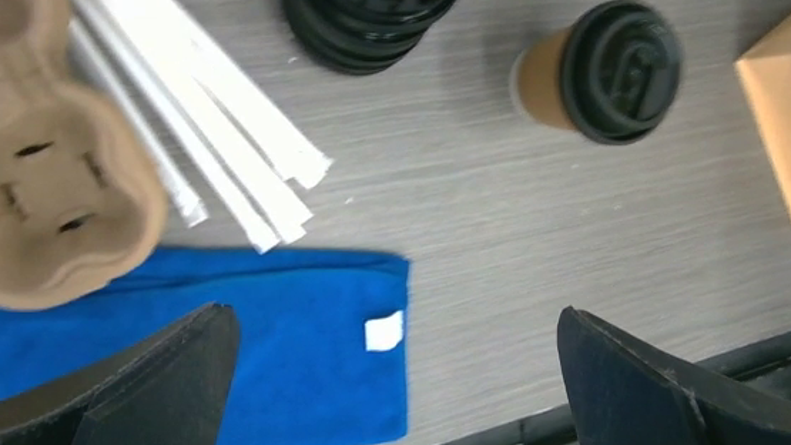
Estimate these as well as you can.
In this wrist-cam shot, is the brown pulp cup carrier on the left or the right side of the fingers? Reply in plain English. To line up with the brown pulp cup carrier, the gripper must shift left.
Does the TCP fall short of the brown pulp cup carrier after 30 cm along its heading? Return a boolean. false
